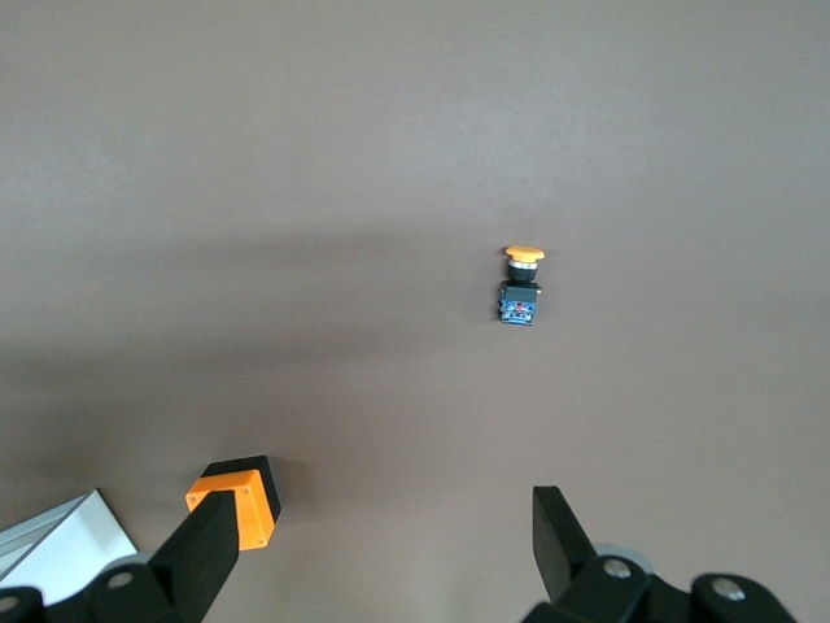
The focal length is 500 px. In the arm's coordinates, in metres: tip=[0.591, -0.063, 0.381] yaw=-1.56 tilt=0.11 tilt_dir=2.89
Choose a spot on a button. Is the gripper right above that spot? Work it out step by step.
Button: pixel (521, 287)
Going straight down, the gripper lands at: (414, 290)
Error right in the image ≈ 0.110 m
Error up in the image ≈ 0.006 m
Image right, in the arm's axes = (cos(yaw), sin(yaw)) = (cos(-1.56), sin(-1.56)) = (0.011, -1.000)
Image up, in the arm's axes = (-sin(yaw), cos(yaw)) = (1.000, 0.011)
Move = error right × image right + error up × image up = 0.110 × (0.011, -1.000) + 0.006 × (1.000, 0.011) = (0.007, -0.110) m
Target = tip + move = (0.591, -0.063) + (0.007, -0.110) = (0.598, -0.173) m
Length of the move = √(0.007² + (-0.110)²) = 0.110 m
Lined up (within 0.02 m)? 0.110 ≥ 0.02, so no
